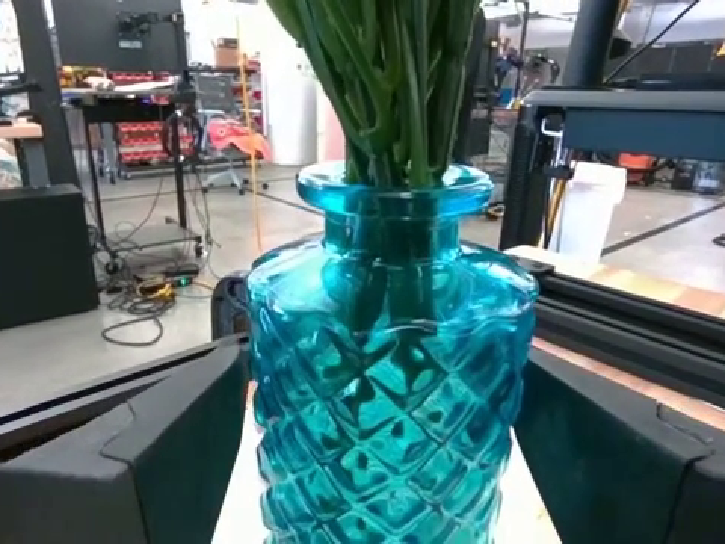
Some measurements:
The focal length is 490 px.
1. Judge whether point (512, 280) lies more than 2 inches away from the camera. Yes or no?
Yes.
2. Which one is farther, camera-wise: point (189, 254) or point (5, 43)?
Point (5, 43).
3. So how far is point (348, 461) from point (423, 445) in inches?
0.5 inches.
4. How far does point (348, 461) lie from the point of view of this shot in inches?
3.4 inches.
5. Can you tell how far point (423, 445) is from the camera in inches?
3.4 inches.
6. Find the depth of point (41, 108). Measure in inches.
94.5 inches.
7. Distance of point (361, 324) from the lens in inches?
3.2 inches.
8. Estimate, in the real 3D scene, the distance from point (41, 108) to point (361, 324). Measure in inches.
116.9 inches.
